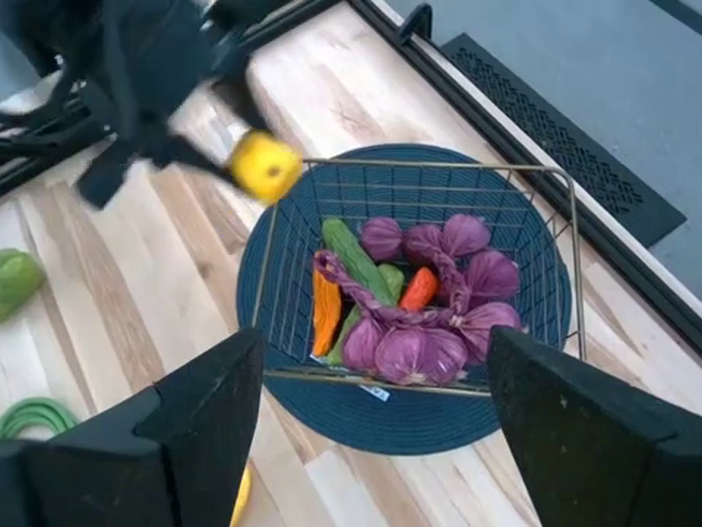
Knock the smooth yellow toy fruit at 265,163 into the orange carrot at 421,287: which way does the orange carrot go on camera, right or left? Right
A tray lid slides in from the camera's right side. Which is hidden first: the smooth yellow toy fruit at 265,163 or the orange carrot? The orange carrot
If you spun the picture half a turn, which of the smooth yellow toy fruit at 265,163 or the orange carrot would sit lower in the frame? The smooth yellow toy fruit
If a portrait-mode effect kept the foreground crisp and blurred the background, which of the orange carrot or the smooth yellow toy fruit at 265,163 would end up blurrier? The orange carrot
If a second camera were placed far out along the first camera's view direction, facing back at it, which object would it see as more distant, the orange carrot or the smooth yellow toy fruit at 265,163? The smooth yellow toy fruit
